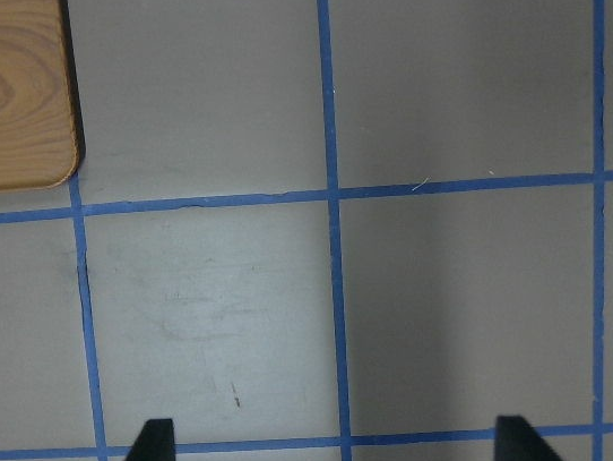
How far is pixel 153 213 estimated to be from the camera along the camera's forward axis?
486 millimetres

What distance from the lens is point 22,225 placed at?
488 millimetres

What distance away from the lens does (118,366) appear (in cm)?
50.0

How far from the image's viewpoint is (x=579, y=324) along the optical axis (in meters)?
0.49

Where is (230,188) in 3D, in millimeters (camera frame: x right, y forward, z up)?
(-71, 484, 39)

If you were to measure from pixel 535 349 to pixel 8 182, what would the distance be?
518mm

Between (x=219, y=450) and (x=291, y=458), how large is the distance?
70mm

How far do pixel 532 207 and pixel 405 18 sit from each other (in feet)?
0.67

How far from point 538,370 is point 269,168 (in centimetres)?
31.7

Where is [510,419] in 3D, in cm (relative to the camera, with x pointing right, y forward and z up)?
(5.4, 14.0, -5.0)

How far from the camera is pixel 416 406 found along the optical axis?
0.50 metres

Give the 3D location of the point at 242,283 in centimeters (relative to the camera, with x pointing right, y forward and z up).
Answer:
(-6.0, 49.2, -5.0)

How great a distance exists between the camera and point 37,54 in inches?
18.53

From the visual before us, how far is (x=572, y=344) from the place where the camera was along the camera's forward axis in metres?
0.50

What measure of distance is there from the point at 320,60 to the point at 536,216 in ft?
0.80

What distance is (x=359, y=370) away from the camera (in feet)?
1.64

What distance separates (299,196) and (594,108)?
0.28 meters

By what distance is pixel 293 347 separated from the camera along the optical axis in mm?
498

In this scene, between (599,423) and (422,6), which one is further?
(599,423)

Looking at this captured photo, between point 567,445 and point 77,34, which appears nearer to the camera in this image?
point 77,34
